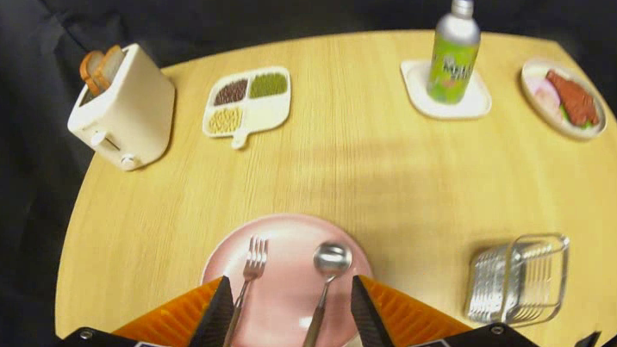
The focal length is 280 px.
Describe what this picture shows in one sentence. A gripper reaches over a light wooden table set with a plate holding a fork and spoon, along with a toaster, a divided tray of small grains or beans, a bottle, a dish of food and a wire rack.
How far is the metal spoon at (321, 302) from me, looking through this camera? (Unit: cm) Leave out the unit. 28.5
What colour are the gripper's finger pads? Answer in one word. Orange
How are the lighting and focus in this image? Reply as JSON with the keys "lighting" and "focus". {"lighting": "bright", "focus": "slightly soft"}
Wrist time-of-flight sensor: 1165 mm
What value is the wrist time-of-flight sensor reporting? 1165 mm
